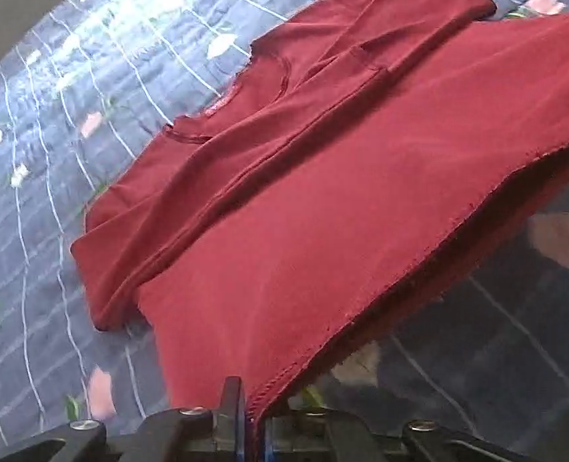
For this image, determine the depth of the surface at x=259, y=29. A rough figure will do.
63 centimetres
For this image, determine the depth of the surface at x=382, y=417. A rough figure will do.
31 centimetres
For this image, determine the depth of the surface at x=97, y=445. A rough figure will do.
8 centimetres
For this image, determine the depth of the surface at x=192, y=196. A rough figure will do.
44 centimetres
